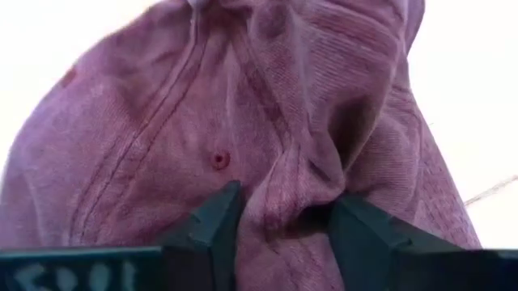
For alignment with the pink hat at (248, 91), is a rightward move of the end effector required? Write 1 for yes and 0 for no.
0
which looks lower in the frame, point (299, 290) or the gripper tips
In the frame, point (299, 290) appears lower than the gripper tips.
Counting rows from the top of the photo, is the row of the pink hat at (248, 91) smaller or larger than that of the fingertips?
The row number is smaller for the pink hat at (248, 91).
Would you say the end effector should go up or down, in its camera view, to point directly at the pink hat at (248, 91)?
Move the hand up.
